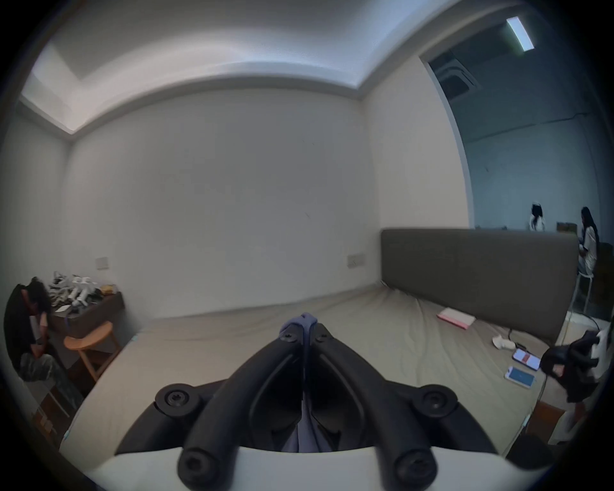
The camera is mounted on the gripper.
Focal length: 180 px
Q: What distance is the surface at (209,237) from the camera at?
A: 1.15 metres
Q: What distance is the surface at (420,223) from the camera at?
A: 1.13 metres
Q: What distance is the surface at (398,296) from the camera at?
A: 1.21 metres
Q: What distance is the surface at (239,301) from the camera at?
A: 1.24 metres
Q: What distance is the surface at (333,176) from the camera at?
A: 1.39 metres
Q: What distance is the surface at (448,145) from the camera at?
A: 0.77 metres
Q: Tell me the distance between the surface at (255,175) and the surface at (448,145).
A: 1.31 metres
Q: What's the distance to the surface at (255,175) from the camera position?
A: 1.21 metres
